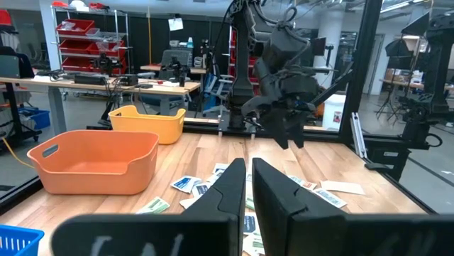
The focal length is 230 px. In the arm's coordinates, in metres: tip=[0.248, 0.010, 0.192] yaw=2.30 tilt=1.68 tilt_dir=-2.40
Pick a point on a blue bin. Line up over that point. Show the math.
Blue bin: pixel (19, 238)
Going straight down, the gripper lands: below the image
Error right in the image ≈ -0.234 m
Error up in the image ≈ 0.114 m
Image right, in the arm's axes = (cos(yaw), sin(yaw)) = (cos(2.30), sin(2.30)) = (-0.666, 0.746)
Image up, in the arm's axes = (-sin(yaw), cos(yaw)) = (-0.746, -0.666)
Move = error right * image right + error up * image up = -0.234 * (-0.666, 0.746) + 0.114 * (-0.746, -0.666) = (0.071, -0.250) m
Goal = tip + move = (0.248, 0.010) + (0.071, -0.250) = (0.319, -0.240) m
Length of the move = sqrt(0.071^2 + (-0.250)^2) = 0.260 m
Already lined up (within 0.02 m)? 0.260 >= 0.02, so no
